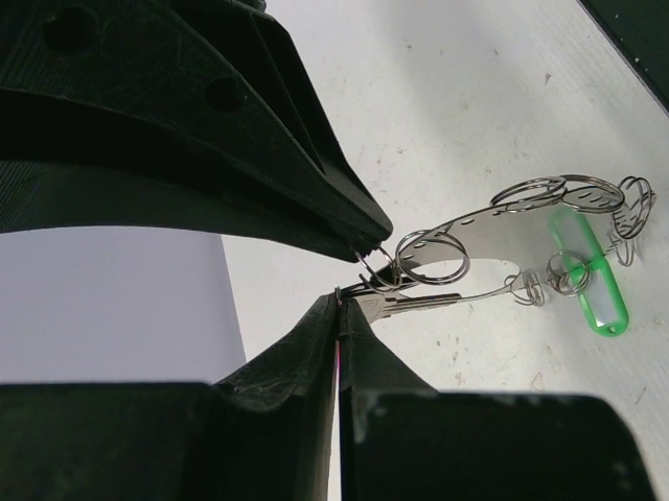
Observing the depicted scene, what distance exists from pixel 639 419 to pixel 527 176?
0.156 meters

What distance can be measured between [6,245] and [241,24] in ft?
2.691

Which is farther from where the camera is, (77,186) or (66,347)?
(66,347)

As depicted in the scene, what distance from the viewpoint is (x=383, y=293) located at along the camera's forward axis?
0.159 m

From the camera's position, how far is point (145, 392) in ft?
0.112

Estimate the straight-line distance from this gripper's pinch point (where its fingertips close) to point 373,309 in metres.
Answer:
0.020

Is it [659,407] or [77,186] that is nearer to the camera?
[77,186]

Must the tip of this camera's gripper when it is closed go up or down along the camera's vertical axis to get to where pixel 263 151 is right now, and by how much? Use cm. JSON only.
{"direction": "up", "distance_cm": 4.2}

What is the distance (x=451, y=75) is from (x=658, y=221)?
19.2cm

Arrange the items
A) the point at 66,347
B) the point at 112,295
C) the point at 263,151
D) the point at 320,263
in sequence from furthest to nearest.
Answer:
the point at 112,295 > the point at 66,347 > the point at 320,263 > the point at 263,151

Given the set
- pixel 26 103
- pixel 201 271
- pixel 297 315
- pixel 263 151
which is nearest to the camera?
pixel 26 103

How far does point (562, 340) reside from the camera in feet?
0.889

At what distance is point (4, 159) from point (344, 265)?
0.425 m

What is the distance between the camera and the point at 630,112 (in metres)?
0.233

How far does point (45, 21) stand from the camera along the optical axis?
0.065m

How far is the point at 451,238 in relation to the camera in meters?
0.159

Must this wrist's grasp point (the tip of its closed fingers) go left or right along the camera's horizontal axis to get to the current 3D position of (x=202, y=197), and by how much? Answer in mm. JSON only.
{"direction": "left", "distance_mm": 34}

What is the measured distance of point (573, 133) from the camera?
262 millimetres

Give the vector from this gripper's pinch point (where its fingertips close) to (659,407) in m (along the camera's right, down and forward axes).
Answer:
(0.167, 0.063, 0.074)

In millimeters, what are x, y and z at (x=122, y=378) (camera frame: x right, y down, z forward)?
(-337, 205, 732)

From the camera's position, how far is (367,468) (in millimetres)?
30

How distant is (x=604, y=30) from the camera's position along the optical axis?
0.244m

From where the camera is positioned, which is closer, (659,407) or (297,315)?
(659,407)

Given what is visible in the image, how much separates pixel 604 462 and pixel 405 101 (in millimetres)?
400

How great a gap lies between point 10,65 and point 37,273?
822 millimetres

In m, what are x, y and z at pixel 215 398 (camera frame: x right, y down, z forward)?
(-0.010, 0.013, 0.039)

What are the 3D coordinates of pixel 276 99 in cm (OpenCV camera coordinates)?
(-1.6, -4.2, 12.7)
